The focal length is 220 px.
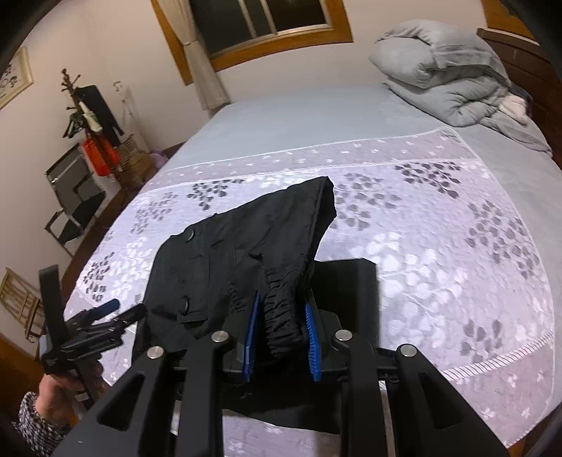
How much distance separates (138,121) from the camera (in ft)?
6.47

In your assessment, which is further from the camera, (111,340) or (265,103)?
(265,103)

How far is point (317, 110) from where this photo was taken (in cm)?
88.6

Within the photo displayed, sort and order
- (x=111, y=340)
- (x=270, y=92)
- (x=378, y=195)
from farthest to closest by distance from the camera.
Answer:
(x=270, y=92) > (x=378, y=195) > (x=111, y=340)

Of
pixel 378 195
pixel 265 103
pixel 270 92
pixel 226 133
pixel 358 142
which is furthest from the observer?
pixel 270 92

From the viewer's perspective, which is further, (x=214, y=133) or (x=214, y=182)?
(x=214, y=133)

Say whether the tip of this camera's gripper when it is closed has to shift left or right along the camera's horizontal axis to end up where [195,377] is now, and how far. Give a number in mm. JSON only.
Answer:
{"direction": "left", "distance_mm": 28}

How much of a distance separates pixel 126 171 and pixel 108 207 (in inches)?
17.70

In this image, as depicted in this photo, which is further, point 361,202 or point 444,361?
point 361,202

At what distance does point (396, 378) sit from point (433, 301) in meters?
0.25

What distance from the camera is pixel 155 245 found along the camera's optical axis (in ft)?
1.61

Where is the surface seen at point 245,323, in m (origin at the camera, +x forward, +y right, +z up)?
(0.083, -0.014, -0.035)

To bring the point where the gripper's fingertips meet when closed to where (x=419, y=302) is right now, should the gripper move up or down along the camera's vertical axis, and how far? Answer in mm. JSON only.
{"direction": "down", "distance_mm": 51}

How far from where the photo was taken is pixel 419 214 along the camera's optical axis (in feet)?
1.13

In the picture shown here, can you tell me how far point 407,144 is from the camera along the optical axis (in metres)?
0.52

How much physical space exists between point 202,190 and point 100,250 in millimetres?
447

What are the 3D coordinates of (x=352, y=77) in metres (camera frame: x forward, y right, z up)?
(1.431, 0.630, 1.424)

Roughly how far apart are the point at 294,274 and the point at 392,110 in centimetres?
96.0

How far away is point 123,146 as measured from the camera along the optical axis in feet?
5.70

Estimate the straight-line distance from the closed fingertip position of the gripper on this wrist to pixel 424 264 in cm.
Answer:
26.6

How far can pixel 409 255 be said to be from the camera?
29.8cm

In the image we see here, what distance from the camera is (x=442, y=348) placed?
19.7cm

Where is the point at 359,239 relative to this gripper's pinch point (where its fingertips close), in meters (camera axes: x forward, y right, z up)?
(0.222, 0.132, 0.036)

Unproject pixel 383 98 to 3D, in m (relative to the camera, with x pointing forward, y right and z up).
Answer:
(0.846, 0.528, 0.724)

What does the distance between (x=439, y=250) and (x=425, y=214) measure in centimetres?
8.9

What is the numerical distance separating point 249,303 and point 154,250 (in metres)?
0.48

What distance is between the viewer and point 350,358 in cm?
6.3
